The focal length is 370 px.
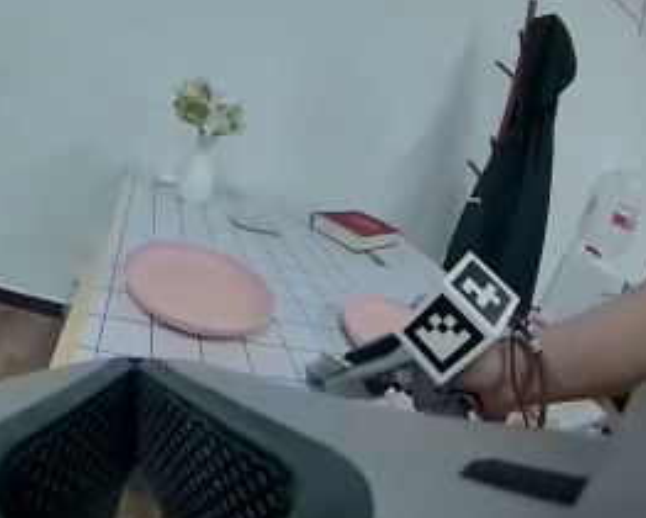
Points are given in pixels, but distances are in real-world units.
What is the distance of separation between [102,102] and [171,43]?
1.002ft

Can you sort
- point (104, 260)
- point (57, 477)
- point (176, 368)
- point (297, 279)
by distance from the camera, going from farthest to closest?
point (297, 279), point (104, 260), point (176, 368), point (57, 477)

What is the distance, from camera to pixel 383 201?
5.089 feet

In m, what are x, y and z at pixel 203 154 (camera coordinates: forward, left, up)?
(0.897, 0.289, 0.265)

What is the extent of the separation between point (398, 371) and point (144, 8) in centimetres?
116.2

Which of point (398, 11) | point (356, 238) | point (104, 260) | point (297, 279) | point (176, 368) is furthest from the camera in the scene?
point (398, 11)

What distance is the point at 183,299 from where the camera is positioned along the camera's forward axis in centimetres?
53.6

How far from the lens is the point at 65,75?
0.879 meters

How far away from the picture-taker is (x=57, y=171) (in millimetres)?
1008

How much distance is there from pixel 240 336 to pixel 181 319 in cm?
9.0

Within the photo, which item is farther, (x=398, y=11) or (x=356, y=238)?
(x=398, y=11)

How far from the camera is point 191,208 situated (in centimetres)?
91.0

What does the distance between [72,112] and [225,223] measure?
66.1 cm

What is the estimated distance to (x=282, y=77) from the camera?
3.878ft

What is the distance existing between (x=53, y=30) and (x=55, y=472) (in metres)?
1.289

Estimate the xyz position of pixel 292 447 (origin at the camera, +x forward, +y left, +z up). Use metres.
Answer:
(0.070, 0.003, -0.034)

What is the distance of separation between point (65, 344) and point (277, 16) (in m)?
1.165

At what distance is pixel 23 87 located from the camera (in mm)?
832

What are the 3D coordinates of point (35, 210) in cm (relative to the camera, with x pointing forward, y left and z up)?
(103.4, 98.2, 13.7)

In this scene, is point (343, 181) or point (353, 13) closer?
point (353, 13)

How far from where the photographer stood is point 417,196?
1606 mm

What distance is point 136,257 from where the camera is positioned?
54.2 centimetres

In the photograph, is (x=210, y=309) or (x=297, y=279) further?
(x=297, y=279)
